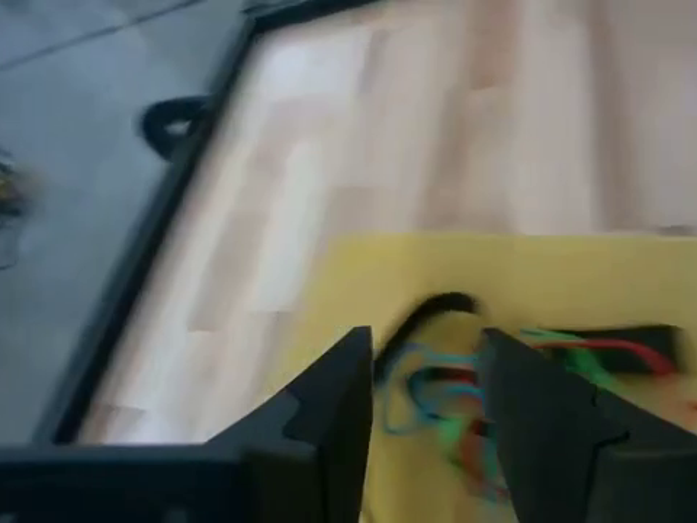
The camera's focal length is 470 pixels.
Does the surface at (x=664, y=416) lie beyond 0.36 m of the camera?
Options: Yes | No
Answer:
No
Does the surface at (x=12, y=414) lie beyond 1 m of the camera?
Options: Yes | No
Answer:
Yes
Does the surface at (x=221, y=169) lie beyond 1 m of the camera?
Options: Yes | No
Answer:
No
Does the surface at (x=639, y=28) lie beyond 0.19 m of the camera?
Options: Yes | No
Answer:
Yes
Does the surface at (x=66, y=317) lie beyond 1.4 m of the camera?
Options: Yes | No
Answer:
Yes
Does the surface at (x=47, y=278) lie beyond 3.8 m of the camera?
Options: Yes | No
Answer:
No
